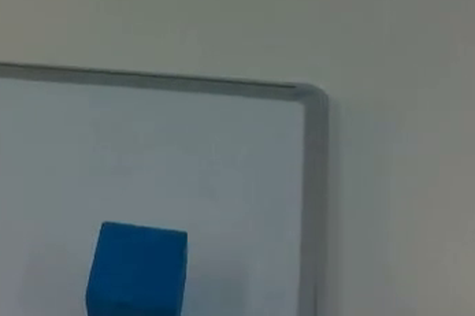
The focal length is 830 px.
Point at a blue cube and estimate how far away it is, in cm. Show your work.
Position in the image: (136, 289)
Opposite edges: (90, 277), (183, 290)
Span in the image = sqrt((183 - 90)^2 + (290 - 277)^2) = 94 px
True span ≈ 5.1 cm
Distance from the camera = focal length * true span / span in the image = 830 * 5.1 / 94 = 45.0 cm
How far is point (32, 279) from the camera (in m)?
0.510
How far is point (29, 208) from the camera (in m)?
0.543
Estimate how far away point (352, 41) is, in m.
0.642
